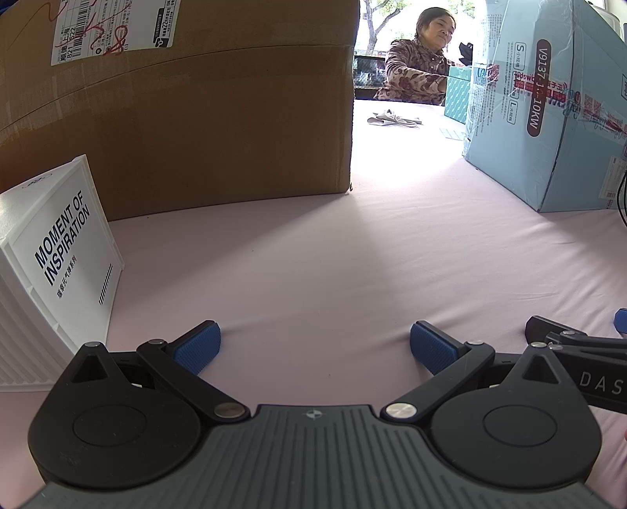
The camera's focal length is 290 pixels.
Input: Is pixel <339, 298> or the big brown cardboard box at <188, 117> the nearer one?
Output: Pixel <339, 298>.
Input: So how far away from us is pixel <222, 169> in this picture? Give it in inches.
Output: The camera is 9.8 inches from pixel <222, 169>.
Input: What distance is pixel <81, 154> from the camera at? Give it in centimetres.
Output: 20.0 centimetres from the camera.
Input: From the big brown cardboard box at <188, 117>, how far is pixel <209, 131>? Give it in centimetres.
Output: Just about 2.3 centimetres.
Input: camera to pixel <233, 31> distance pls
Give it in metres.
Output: I'd say 0.170 metres.
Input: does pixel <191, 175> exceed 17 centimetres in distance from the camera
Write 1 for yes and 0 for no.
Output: 1
